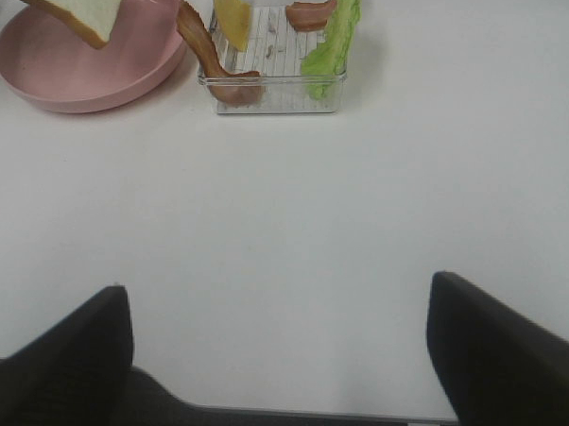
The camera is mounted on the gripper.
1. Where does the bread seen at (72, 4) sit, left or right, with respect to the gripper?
Left.
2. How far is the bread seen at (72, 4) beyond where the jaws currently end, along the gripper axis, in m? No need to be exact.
Approximately 0.32 m.
